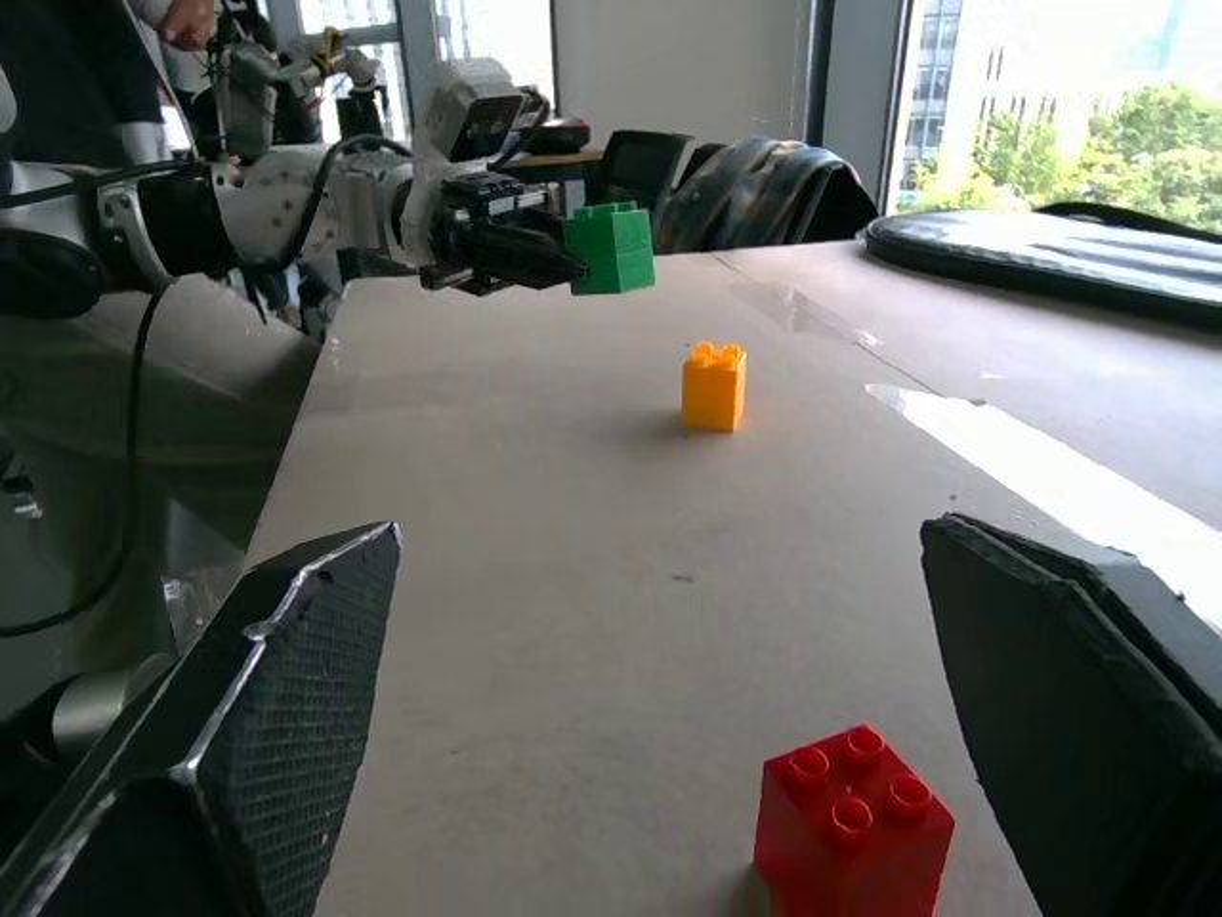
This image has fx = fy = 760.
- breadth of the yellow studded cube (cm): 3.4
